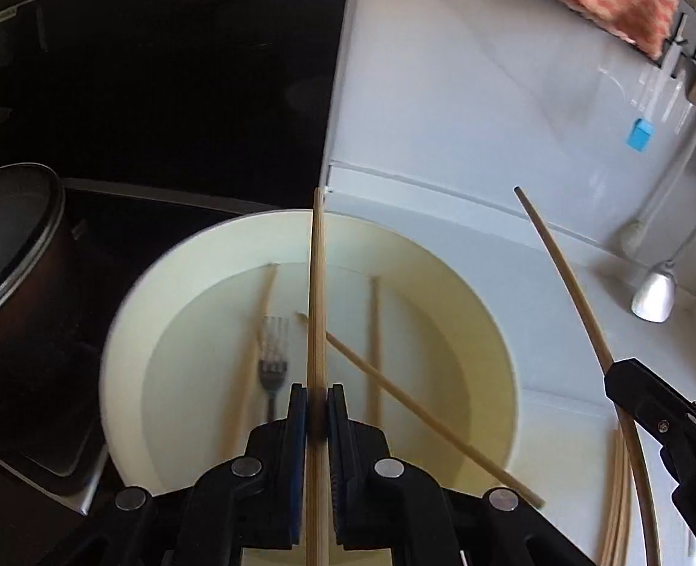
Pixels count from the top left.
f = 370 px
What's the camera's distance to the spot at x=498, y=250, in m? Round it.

About 0.46 meters from the camera.

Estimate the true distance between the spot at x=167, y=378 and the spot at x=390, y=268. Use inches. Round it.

Best guess: 8 inches.

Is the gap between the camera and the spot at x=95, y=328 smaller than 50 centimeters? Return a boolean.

true

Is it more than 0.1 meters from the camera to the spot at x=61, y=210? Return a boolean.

true

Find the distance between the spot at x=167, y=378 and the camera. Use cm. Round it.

It's roughly 25 centimeters from the lens.

